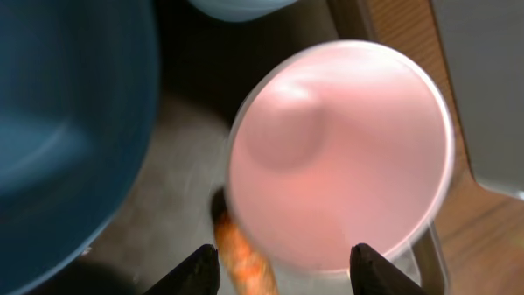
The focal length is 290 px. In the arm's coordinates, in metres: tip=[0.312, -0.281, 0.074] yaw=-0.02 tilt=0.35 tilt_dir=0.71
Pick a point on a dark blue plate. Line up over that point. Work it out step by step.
Dark blue plate: at (80, 70)
Spot straight below the gripper: (279, 258)
Offset right in the picture ≈ -0.077 m
Offset up in the picture ≈ 0.064 m
Picture right, in the arm's axes = (cos(yaw), sin(yaw)) = (cos(-0.02), sin(-0.02)) = (1.000, -0.020)
Picture up, in the arm's axes = (-sin(yaw), cos(yaw)) = (0.020, 1.000)
Move = offset right × picture right + offset up × picture up = -0.077 × (1.000, -0.020) + 0.064 × (0.020, 1.000) = (-0.076, 0.066) m
New position = tip + move = (0.312, -0.281) + (-0.076, 0.066) = (0.236, -0.215) m
Length of the move = √((-0.076)² + 0.066²) = 0.101 m
Lined up before the move (within 0.02 m)? 0.101 ≥ 0.02, so no
